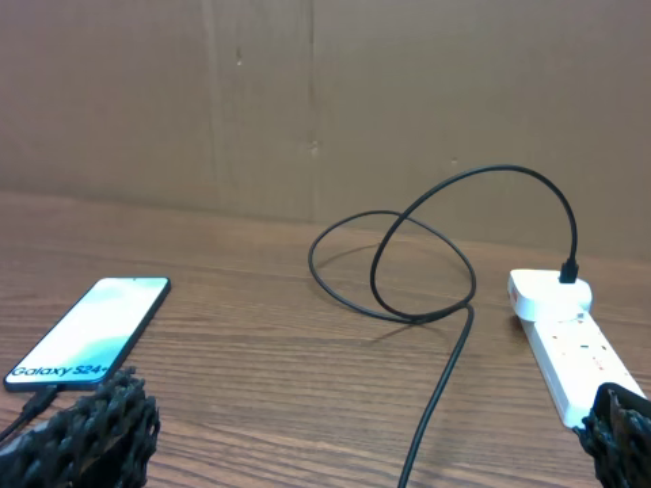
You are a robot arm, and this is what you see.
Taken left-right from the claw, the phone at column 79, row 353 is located 0.25 metres to the left.
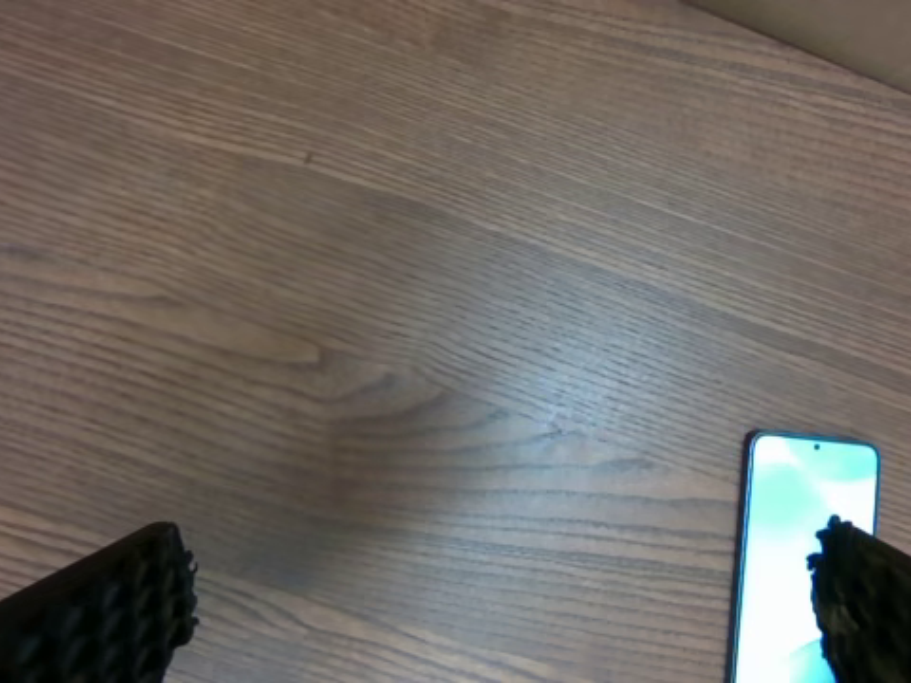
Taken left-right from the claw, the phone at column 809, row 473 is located 0.18 metres to the right.
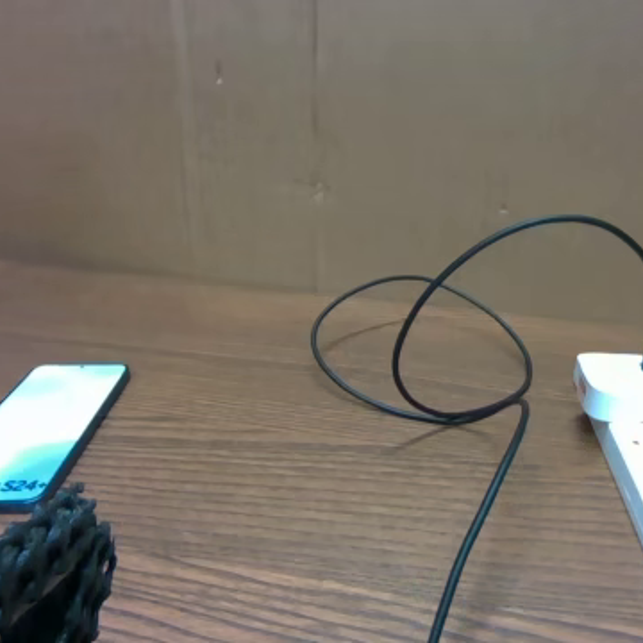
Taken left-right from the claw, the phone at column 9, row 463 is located 0.25 metres to the left.
